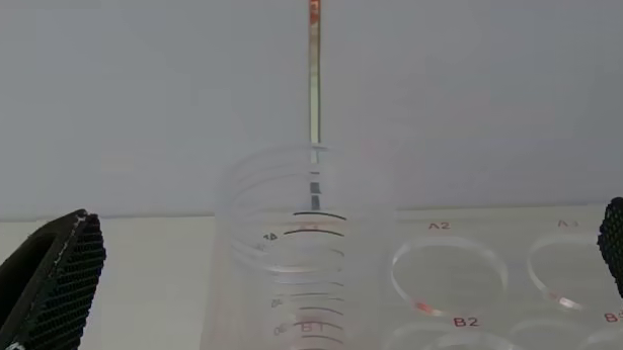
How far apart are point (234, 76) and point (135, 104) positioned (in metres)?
0.043

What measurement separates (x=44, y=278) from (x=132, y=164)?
193 mm

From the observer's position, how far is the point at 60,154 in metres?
0.286

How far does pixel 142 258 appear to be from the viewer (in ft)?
0.924

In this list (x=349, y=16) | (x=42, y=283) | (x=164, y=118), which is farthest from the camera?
(x=164, y=118)

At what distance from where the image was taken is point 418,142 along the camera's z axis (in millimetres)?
288

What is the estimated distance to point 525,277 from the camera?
0.786 feet

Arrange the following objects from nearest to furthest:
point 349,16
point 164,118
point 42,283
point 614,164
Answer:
point 42,283 < point 349,16 < point 164,118 < point 614,164

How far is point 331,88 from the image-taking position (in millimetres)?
274

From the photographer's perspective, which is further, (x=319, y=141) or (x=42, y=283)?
(x=319, y=141)

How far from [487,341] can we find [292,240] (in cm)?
10.7

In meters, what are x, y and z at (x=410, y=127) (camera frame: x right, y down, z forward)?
(0.042, -0.019, 0.285)

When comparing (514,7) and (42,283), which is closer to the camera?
(42,283)

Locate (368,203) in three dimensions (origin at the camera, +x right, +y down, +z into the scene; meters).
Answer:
(0.026, 0.014, 0.307)

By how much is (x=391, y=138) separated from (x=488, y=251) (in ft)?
0.215

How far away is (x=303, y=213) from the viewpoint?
0.305 meters

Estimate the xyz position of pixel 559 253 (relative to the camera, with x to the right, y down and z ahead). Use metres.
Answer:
(0.096, 0.031, 0.256)

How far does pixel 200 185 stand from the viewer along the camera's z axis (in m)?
0.297

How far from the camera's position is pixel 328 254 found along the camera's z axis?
0.280 metres

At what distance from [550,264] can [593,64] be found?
0.278ft

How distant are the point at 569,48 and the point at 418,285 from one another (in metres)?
0.114

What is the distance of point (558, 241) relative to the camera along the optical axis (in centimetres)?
26.7

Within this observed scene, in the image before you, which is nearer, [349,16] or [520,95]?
[349,16]
